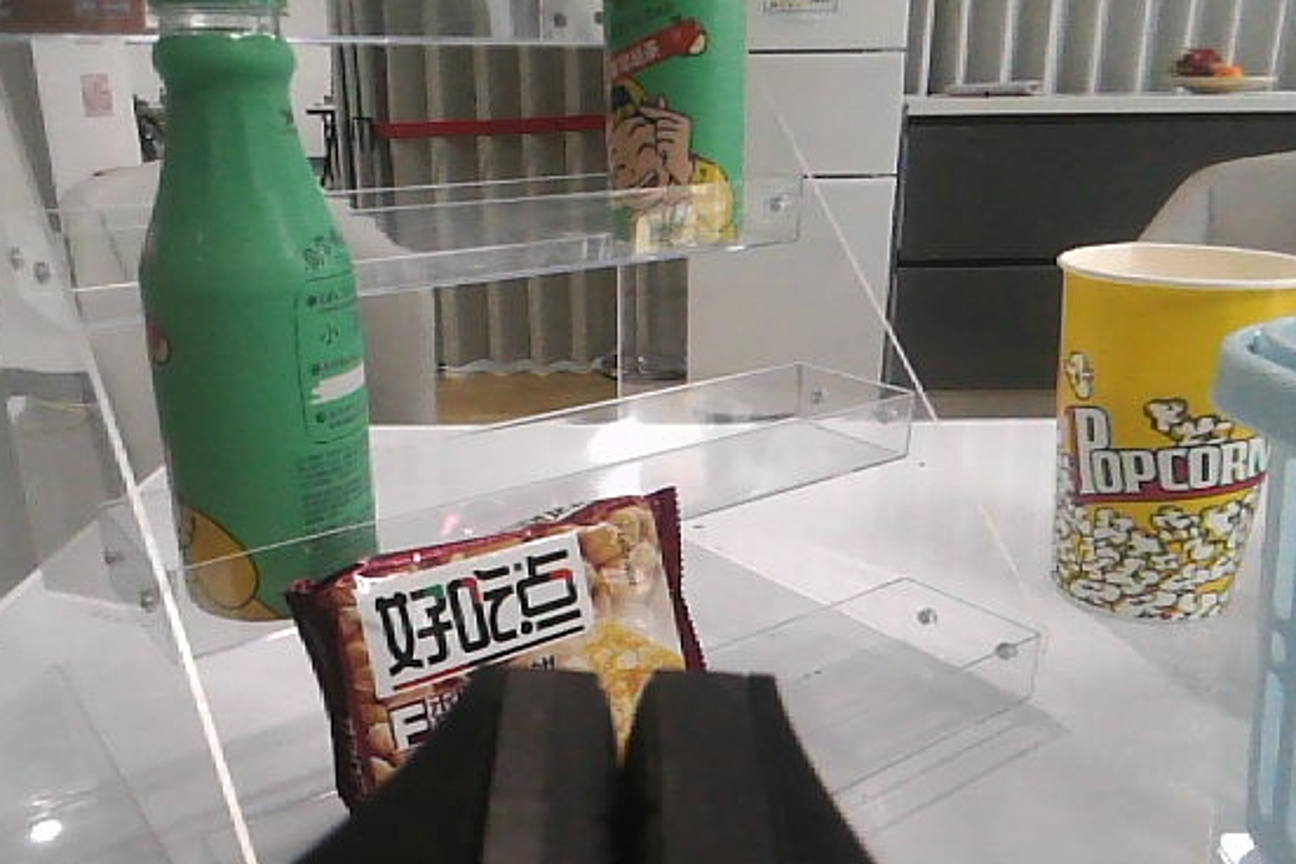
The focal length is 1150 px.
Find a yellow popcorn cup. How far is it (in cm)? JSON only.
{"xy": [1158, 473], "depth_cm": 56.0}
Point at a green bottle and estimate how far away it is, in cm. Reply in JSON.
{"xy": [245, 266], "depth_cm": 34.4}
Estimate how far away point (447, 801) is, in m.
0.09
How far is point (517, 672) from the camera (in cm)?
11.1
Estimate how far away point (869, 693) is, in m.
0.53
